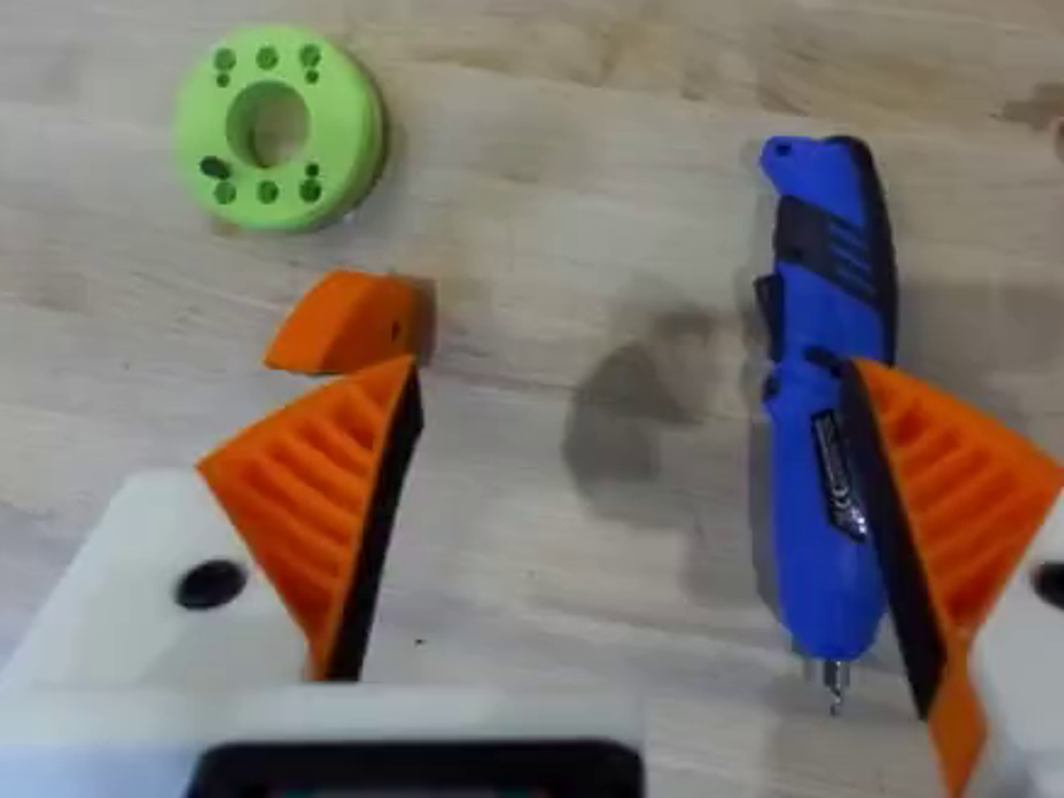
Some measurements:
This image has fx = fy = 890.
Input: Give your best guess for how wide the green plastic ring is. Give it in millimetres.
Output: 89 mm.
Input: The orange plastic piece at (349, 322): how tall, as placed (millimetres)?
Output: 86 mm.
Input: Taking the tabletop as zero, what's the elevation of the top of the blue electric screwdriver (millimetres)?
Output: 44 mm.
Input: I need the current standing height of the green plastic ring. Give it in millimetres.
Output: 27 mm.
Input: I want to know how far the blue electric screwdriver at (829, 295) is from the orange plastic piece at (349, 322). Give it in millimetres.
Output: 179 mm.
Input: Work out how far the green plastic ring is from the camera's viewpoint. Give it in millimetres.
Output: 374 mm.
